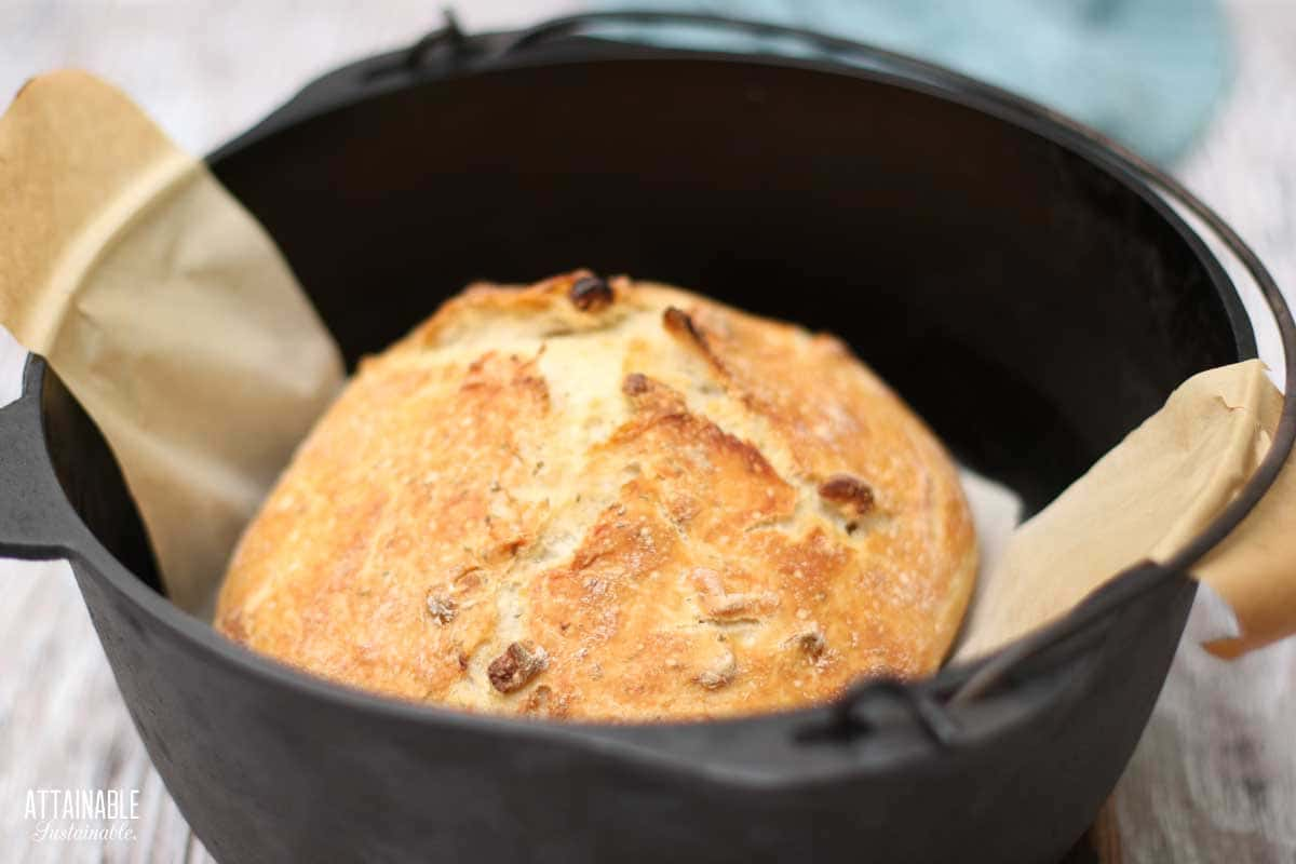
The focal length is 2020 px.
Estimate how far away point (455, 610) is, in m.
0.483
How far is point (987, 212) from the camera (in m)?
0.591
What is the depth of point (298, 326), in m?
0.612
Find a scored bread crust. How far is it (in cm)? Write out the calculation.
Pixel: (609, 514)
Edges: (246, 530), (967, 509)
Size in the image = sqrt((967 - 246)^2 + (530 - 509)^2) = 721 px
Real size: about 18.0 cm
Depth = focal length * real size / size in the image = 2020 * 18.0 / 721 = 50.4 cm
